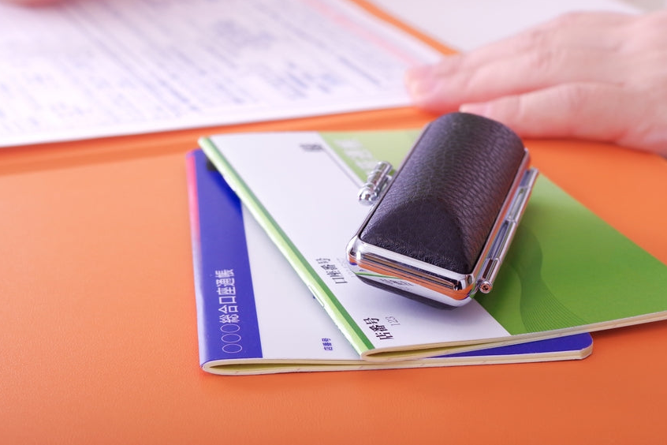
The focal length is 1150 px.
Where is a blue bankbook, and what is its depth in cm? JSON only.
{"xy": [282, 301], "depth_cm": 28.0}
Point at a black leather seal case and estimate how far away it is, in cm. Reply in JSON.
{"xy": [447, 212], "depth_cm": 26.7}
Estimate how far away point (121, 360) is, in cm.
26.6
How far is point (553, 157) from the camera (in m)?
0.37
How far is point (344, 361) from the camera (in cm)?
26.4
